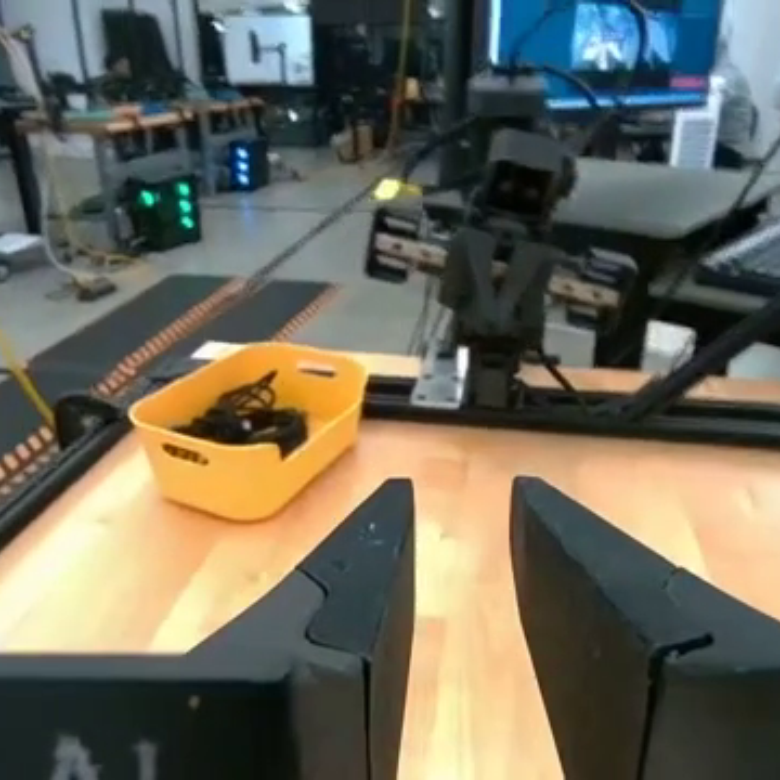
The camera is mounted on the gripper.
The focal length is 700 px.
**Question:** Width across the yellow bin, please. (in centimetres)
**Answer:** About 21.8 centimeters.

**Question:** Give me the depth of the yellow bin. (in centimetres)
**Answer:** About 54.5 centimeters.

